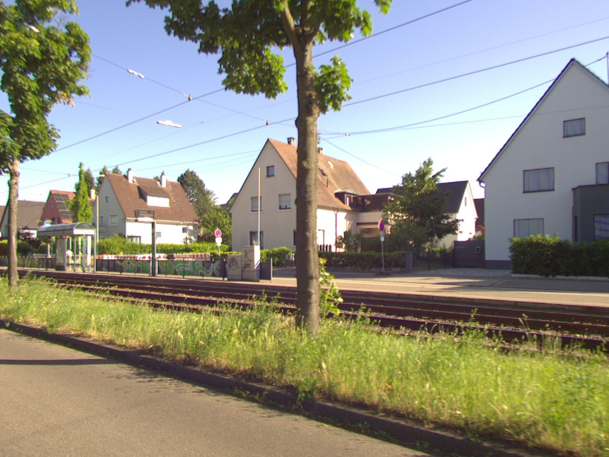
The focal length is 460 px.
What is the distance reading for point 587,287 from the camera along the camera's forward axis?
61.4 feet

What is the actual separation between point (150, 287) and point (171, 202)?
45059 mm

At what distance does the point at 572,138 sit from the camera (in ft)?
86.7

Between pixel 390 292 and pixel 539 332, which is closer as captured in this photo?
pixel 539 332

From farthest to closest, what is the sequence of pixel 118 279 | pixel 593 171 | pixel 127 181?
pixel 127 181
pixel 593 171
pixel 118 279

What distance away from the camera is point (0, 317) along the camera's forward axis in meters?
9.21

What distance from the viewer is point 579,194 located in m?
25.1

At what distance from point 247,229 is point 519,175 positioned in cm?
2273

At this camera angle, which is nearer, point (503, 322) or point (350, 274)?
point (503, 322)

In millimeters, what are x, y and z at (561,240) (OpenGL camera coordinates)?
(14227, -642, -26565)

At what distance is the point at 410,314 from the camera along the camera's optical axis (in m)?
10.6

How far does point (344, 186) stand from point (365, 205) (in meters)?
3.98

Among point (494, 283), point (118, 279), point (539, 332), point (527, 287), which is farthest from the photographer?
point (118, 279)

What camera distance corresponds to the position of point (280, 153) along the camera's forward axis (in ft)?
134

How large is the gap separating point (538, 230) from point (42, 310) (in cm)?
2593

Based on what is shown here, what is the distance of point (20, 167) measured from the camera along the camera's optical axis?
12885 mm

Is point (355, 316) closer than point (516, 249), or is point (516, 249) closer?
point (355, 316)

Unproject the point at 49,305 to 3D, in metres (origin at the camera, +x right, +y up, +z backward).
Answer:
(-6.12, -1.79, -10.63)

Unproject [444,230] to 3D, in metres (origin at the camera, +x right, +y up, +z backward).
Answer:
(9.21, -0.13, -31.20)

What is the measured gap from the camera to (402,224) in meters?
34.3

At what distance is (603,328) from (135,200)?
5619 centimetres

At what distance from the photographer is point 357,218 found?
144 feet

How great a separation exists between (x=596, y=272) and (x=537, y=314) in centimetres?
1275
